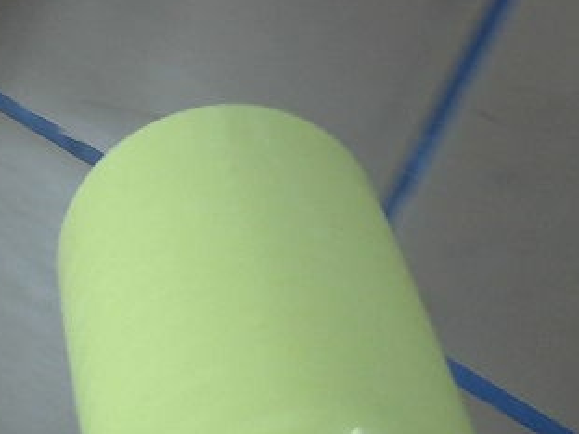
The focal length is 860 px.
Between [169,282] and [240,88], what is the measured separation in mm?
346

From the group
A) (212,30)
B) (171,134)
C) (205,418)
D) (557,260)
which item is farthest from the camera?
(212,30)

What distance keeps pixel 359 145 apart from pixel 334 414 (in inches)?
13.67

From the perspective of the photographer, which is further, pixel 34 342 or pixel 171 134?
pixel 34 342

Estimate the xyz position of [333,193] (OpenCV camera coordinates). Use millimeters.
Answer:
(8, -4, 155)

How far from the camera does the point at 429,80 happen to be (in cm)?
44.6

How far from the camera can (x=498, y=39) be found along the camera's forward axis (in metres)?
0.437

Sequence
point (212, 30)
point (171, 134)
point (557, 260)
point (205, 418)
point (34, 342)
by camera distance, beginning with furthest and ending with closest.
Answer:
point (34, 342), point (212, 30), point (557, 260), point (171, 134), point (205, 418)

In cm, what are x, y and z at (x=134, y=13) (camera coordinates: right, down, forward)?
(-8.9, -11.7, 48.9)

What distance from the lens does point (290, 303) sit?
0.428ft

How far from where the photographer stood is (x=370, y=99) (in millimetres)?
454

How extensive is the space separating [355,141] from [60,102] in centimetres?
17.9

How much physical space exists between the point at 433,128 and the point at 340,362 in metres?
0.336

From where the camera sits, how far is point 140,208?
0.499ft

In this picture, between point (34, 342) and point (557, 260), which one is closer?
point (557, 260)

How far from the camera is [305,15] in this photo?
463 mm

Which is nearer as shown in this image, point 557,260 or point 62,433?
point 557,260

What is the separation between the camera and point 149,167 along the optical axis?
6.23 inches

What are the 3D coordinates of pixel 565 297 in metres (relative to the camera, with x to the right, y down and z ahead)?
(0.132, 0.039, 0.430)

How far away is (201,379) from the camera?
12.3 centimetres

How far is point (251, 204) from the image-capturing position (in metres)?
0.146

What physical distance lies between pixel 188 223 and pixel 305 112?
325mm

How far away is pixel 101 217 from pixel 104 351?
0.095 ft
